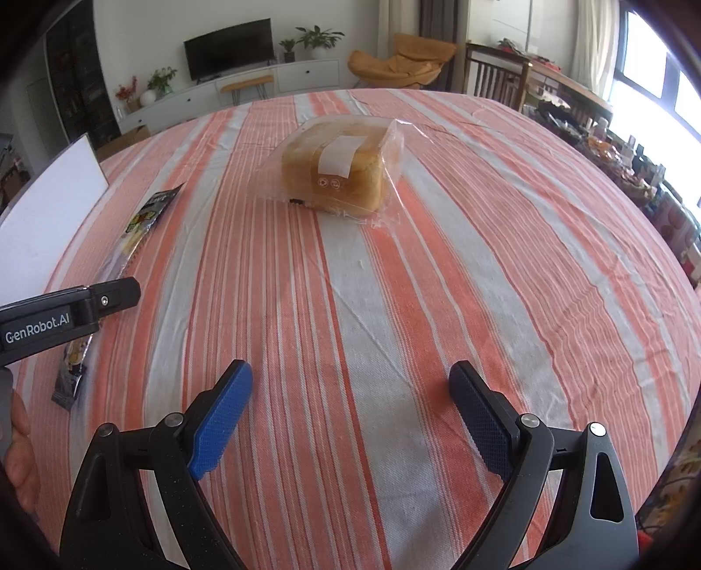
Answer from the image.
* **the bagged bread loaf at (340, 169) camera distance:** 15 centimeters
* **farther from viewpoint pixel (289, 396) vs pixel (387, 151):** pixel (387, 151)
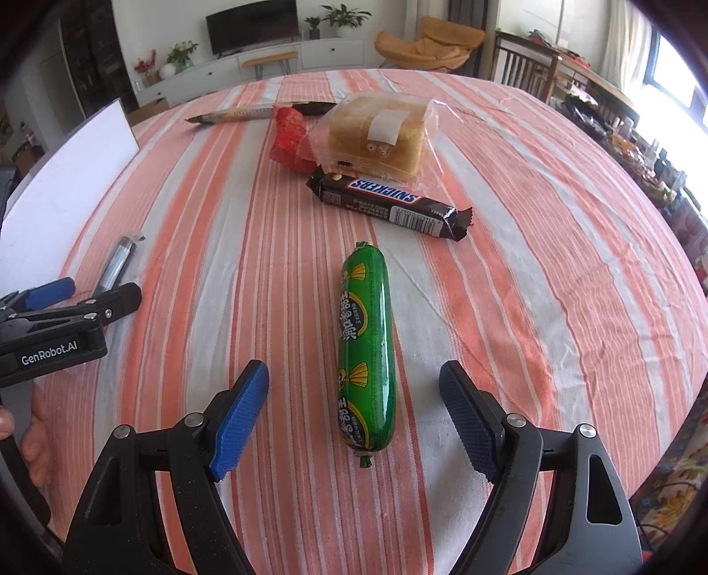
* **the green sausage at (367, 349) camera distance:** 10 centimeters
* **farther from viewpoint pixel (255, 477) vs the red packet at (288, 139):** the red packet at (288, 139)
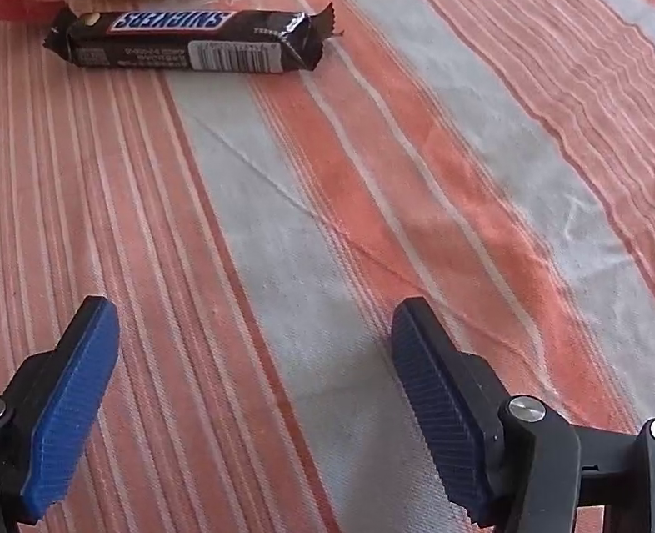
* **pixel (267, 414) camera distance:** 12 centimeters
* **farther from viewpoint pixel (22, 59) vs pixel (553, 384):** pixel (22, 59)
